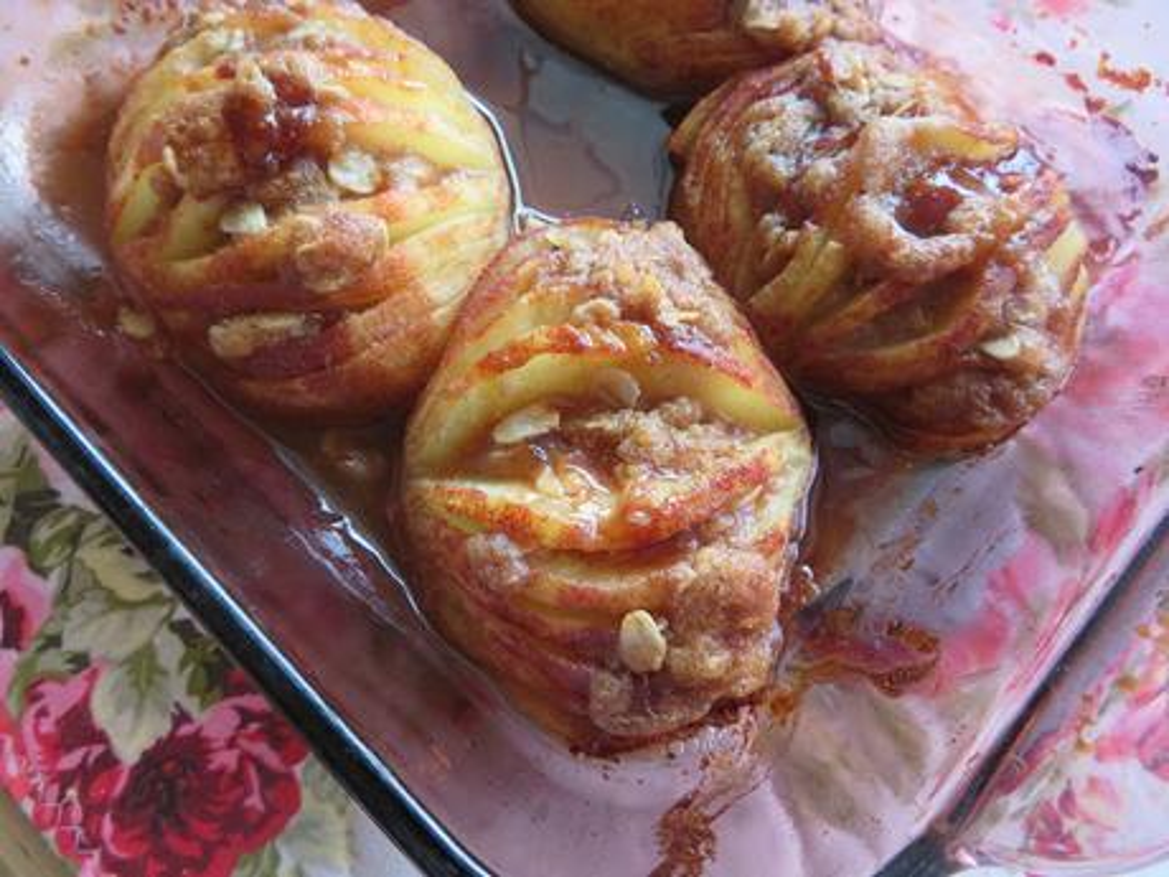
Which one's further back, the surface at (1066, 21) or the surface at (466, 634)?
the surface at (1066, 21)

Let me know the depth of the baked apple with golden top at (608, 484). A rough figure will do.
336 millimetres

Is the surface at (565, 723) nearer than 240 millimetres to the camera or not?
no

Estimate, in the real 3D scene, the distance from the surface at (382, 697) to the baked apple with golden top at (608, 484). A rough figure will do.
49 millimetres

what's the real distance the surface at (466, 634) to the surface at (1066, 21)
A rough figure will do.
191 millimetres

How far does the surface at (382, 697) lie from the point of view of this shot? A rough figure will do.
337 millimetres

